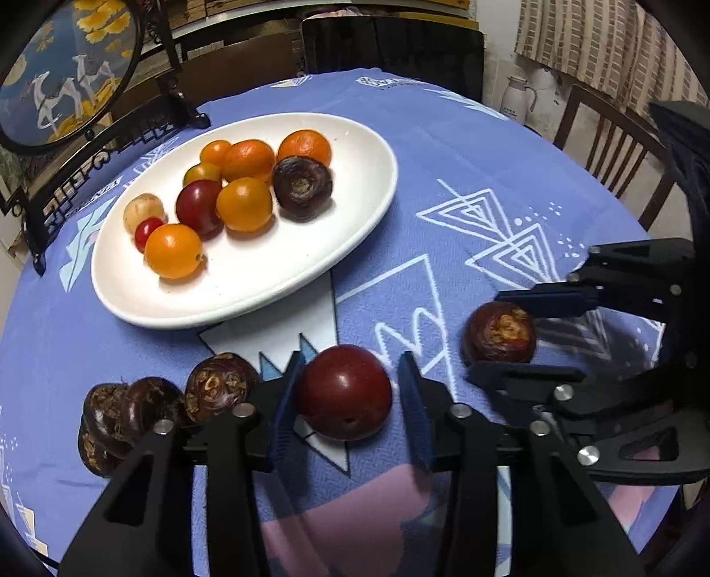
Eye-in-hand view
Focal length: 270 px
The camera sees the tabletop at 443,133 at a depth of 10.5 in.
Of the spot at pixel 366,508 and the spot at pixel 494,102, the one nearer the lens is the spot at pixel 366,508.
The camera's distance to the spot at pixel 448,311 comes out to 5.6 in.
